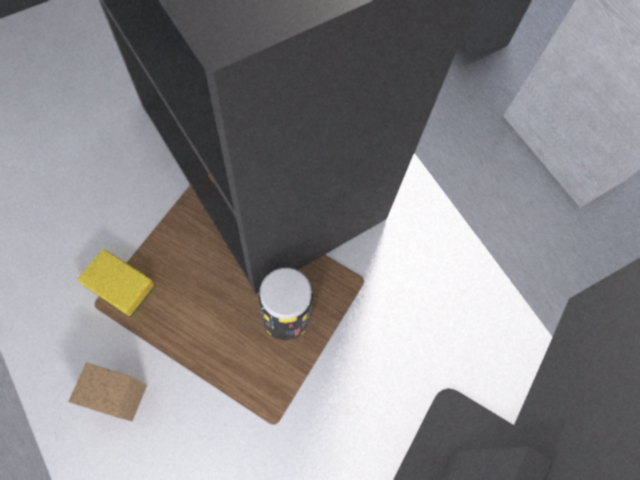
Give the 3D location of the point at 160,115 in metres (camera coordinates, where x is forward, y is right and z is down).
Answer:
(0.960, -0.282, -0.221)

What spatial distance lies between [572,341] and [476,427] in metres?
0.222

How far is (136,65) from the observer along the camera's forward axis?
34.38 inches

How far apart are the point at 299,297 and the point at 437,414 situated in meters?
0.284

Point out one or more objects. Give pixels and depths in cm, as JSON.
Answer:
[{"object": "box", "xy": [108, 392], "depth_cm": 71.6}]

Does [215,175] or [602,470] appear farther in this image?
[215,175]

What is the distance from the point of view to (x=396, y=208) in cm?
93.8

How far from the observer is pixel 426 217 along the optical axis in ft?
3.068

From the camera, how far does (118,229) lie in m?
0.895

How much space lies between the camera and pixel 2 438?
159.6cm

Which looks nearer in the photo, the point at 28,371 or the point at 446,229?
the point at 28,371

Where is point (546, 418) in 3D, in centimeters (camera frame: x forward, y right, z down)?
(60.3, 25.2, 19.8)

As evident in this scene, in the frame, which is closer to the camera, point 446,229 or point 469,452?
point 469,452

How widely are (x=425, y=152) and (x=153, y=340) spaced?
1.468 metres

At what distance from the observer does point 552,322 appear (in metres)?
1.825

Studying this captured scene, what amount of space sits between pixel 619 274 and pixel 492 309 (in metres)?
0.265

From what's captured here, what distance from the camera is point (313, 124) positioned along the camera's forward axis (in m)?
0.510

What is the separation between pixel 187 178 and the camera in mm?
916
